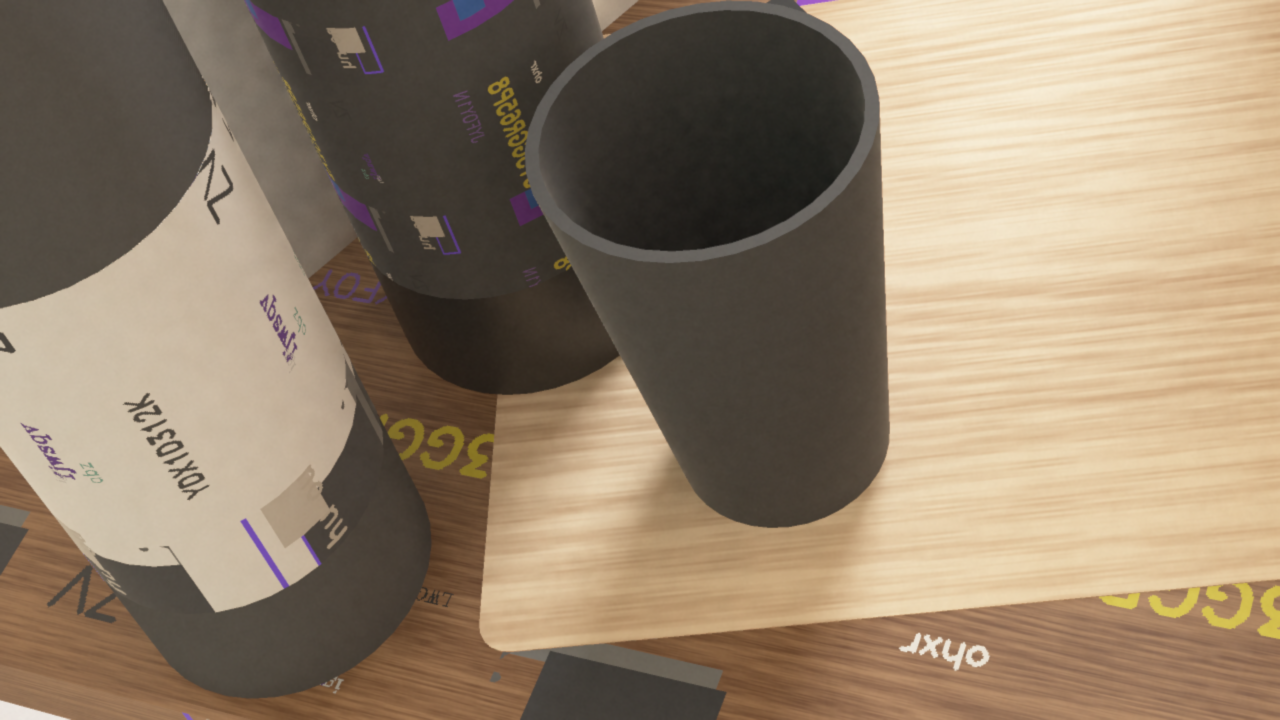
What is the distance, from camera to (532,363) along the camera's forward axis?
1.755 ft

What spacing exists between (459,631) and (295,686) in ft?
0.14

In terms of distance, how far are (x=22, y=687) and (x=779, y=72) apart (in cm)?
25.6

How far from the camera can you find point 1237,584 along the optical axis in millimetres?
466

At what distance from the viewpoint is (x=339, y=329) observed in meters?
0.57

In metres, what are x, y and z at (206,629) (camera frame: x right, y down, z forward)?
(-0.100, 0.062, 0.479)

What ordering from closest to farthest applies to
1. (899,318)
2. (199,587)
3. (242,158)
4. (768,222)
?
1. (242,158)
2. (199,587)
3. (768,222)
4. (899,318)

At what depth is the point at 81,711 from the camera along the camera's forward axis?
0.54 m

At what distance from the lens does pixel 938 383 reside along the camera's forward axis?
1.700 feet

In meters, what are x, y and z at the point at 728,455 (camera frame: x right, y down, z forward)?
(0.020, 0.022, 0.474)

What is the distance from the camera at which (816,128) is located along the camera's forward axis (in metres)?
0.47

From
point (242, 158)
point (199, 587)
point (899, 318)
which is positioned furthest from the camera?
point (899, 318)

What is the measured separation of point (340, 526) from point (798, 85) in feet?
0.47

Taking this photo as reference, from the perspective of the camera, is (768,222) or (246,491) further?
(768,222)

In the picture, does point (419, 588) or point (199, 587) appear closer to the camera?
point (199, 587)

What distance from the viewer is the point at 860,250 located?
433mm

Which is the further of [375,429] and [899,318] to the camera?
[899,318]

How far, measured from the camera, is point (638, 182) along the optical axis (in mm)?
477

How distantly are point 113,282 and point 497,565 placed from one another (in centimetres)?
15.2

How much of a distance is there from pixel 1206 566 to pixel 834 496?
0.286 ft

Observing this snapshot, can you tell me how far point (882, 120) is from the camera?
57.9 cm

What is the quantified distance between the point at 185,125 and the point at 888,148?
23.6 centimetres

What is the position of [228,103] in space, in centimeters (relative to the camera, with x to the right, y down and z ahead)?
(-10.7, -6.7, 53.8)
